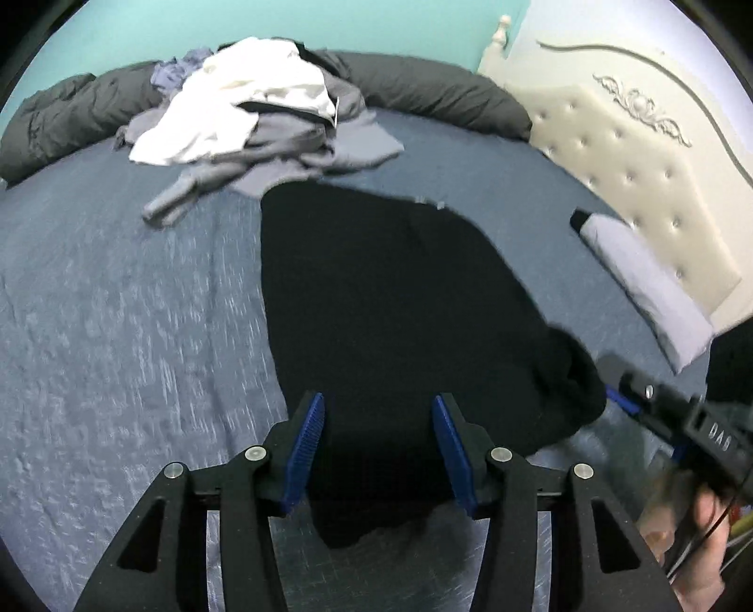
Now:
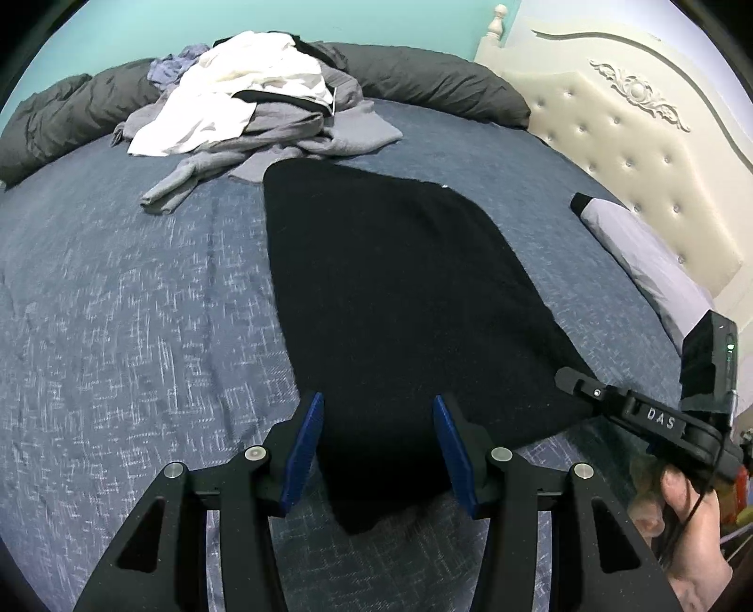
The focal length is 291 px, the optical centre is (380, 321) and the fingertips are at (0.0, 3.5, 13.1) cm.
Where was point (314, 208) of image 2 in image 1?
[315, 230]
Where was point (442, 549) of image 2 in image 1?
[433, 566]
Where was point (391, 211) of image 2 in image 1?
[392, 234]
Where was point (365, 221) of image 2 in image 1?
[366, 245]
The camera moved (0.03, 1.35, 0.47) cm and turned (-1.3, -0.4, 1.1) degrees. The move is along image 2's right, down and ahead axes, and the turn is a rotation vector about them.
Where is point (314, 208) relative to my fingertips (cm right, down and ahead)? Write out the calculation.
In image 1: (315, 230)
Lens distortion: too large to triangulate
Depth by eye ≈ 23.1 cm
Right of the camera ≈ -5.6 cm
Down from the camera ≈ -9.6 cm
Offset = (right, down, depth) − fingertips = (-5.6, -9.6, 23.1) − (0.0, 3.5, 13.1) = (-5.6, -13.1, 10.0) cm
Between the fingers? no
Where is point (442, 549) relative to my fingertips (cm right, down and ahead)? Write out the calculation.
In image 1: (433, 566)
Lens distortion: too large to triangulate
Depth by eye ≈ 11.9 cm
Right of the camera ≈ 3.4 cm
Down from the camera ≈ 12.4 cm
Offset = (right, down, depth) − fingertips = (3.4, 12.4, 11.9) − (0.0, 3.5, 13.1) = (3.4, 8.9, -1.2) cm
Between the fingers? no
